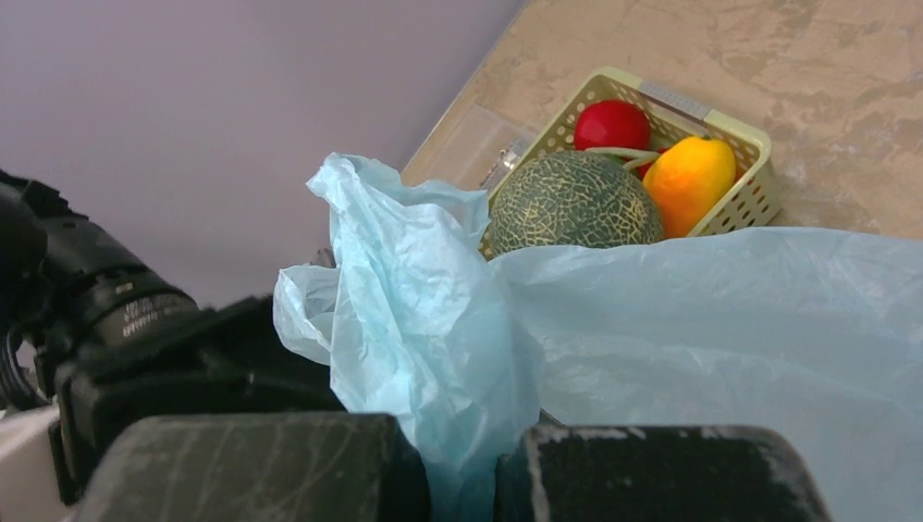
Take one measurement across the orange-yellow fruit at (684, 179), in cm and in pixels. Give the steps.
Real size ≈ 5.3 cm
Endpoints: (659, 156), (712, 206)
Size in the image = √((712 - 659)² + (206 - 156)²) = 73 px
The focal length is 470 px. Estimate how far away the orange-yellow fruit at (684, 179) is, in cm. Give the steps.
Distance = focal length · real size / size in the image = 470 · 5.3 / 73 = 34.1 cm
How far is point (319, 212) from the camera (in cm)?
86.4
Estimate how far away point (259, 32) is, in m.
0.677
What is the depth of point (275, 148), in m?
0.772
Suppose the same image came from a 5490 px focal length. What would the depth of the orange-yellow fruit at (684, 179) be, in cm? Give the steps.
Distance = focal length · real size / size in the image = 5490 · 5.3 / 73 = 398.6 cm
